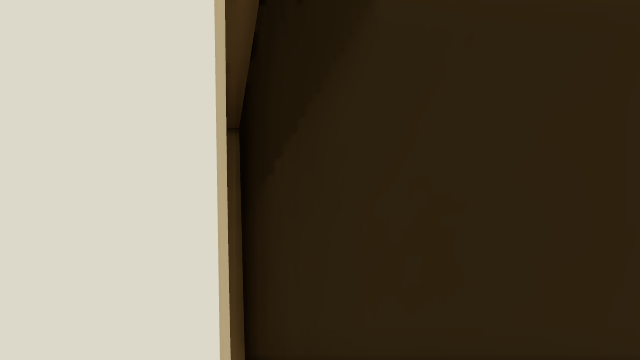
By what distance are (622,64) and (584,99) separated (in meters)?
0.011

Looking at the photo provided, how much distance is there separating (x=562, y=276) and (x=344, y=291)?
0.193 metres

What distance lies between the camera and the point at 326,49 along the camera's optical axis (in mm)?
322

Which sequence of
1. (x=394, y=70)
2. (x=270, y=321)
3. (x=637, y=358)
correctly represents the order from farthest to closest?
1. (x=270, y=321)
2. (x=394, y=70)
3. (x=637, y=358)

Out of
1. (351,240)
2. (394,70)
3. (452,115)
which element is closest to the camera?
(452,115)

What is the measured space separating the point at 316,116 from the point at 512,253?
0.830ft

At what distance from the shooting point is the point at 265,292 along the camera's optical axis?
769mm

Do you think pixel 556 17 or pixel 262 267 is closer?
pixel 556 17

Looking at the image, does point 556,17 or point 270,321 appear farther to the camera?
point 270,321

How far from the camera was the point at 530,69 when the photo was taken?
0.114 m

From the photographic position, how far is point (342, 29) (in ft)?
0.923

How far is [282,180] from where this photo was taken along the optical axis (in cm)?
54.9

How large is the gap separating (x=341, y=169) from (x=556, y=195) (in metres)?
0.188

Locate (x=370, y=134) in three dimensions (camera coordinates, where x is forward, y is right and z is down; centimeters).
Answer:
(23.3, 2.7, -2.4)

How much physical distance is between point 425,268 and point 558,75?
9.3 centimetres

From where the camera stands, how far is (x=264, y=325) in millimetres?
795

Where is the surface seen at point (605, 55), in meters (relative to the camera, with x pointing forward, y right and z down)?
(0.092, 0.060, -0.026)

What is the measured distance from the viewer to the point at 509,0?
0.122 meters

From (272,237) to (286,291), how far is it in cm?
14.0

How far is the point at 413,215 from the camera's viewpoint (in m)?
0.184

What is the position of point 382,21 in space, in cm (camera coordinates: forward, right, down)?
(21.4, 3.1, -7.8)

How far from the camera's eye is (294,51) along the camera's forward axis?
0.452 m

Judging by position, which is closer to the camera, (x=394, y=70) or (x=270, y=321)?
(x=394, y=70)
